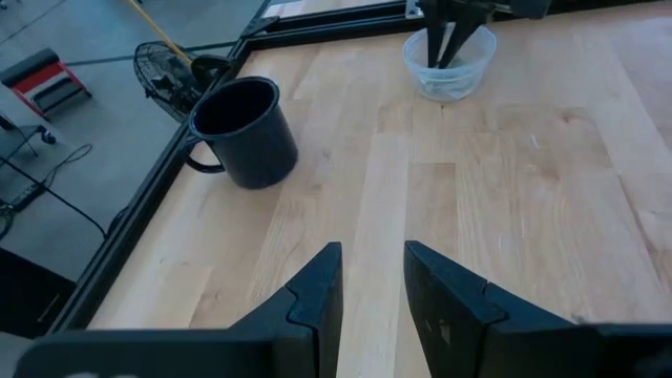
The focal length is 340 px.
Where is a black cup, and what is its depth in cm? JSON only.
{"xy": [236, 119], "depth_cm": 40.3}
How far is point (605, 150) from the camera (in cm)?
32.3
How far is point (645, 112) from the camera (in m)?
0.339
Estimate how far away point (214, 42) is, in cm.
286.4
